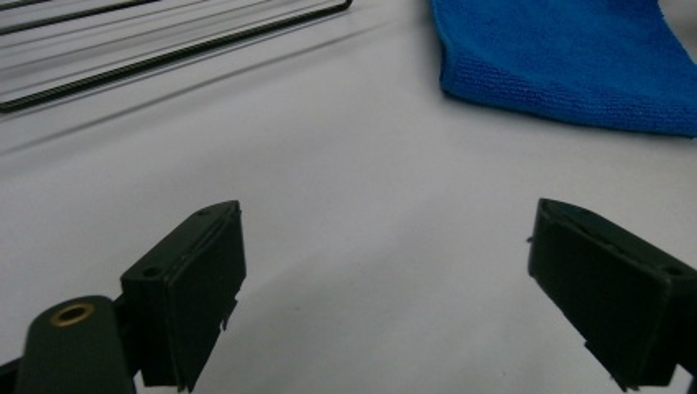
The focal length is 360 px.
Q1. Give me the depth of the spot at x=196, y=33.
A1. I'd estimate 20.6 cm.

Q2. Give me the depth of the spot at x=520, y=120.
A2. I'd estimate 19.2 cm.

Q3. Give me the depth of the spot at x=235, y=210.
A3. I'd estimate 8.4 cm.

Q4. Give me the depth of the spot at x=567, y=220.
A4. I'd estimate 8.3 cm.

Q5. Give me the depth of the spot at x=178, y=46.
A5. I'd estimate 19.8 cm.

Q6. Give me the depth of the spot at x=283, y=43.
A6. I'd estimate 20.9 cm.

